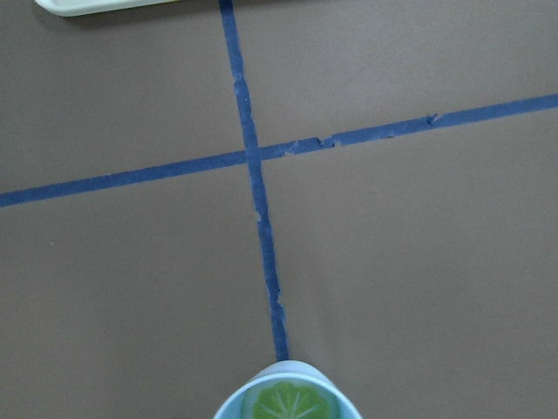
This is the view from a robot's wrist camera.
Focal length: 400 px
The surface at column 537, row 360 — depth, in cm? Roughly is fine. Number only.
26
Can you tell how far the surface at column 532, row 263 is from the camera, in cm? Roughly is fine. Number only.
27
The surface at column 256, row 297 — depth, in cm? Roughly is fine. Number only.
27
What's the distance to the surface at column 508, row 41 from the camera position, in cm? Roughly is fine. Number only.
29
